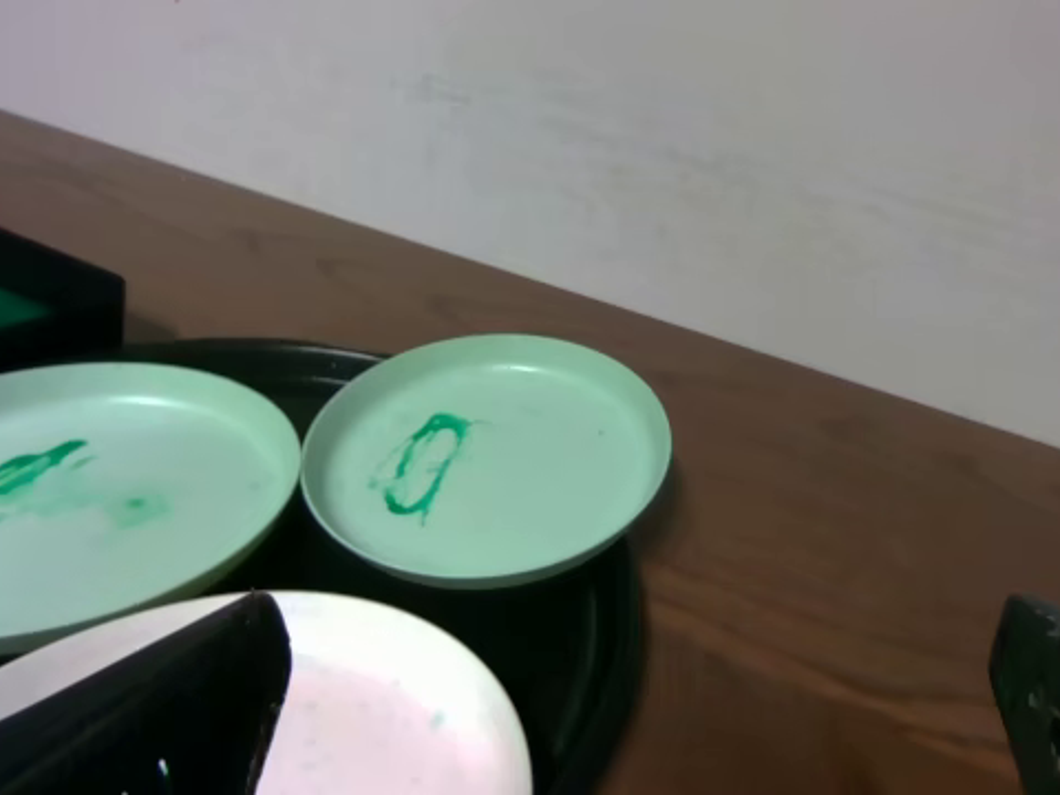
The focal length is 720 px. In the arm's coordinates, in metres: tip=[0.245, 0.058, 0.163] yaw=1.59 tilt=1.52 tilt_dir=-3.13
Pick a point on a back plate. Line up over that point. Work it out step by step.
Back plate: pixel (486, 460)
Where the gripper would land: below the picture
Offset right in the picture ≈ -0.053 m
Offset up in the picture ≈ 0.251 m
Picture right, in the arm's axes = (cos(yaw), sin(yaw)) = (cos(1.59), sin(1.59)) = (-0.019, 1.000)
Picture up, in the arm's axes = (-sin(yaw), cos(yaw)) = (-1.000, -0.019)
Move = offset right * picture right + offset up * picture up = -0.053 * (-0.019, 1.000) + 0.251 * (-1.000, -0.019) = (-0.250, -0.058) m
Target = tip + move = (0.245, 0.058) + (-0.250, -0.058) = (-0.005, 0.000) m
Length of the move = sqrt((-0.250)^2 + (-0.058)^2) = 0.257 m
Lined up already (within 0.02 m)? 0.257 >= 0.02, so no
